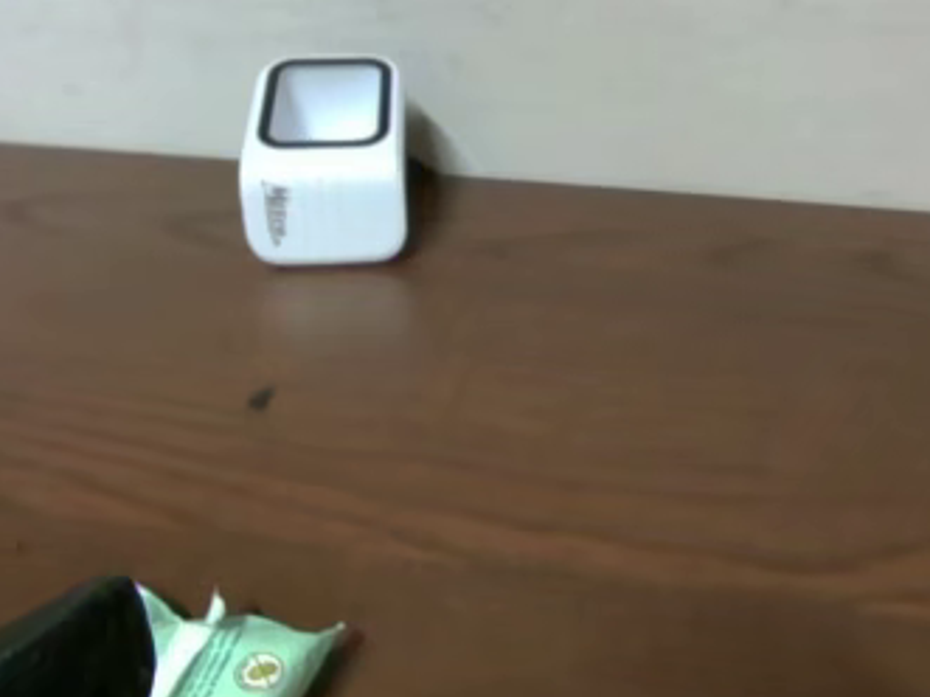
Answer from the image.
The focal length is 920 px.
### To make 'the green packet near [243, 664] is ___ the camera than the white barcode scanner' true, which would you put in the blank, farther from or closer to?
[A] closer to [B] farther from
A

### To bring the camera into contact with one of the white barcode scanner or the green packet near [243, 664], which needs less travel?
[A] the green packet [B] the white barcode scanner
A

